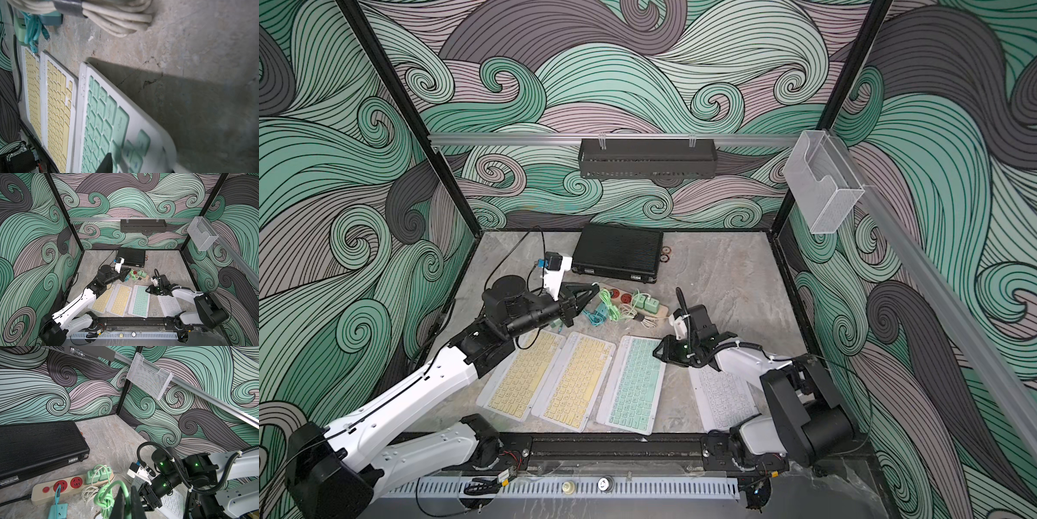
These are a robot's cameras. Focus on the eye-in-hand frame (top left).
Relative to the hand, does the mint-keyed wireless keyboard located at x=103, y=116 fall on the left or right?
From what I can see, left.

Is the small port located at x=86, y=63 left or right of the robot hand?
Going by the photo, left.

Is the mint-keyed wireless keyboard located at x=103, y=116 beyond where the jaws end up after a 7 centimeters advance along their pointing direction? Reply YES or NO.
NO.

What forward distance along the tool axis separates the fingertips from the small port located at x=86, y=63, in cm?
8.6 centimeters.

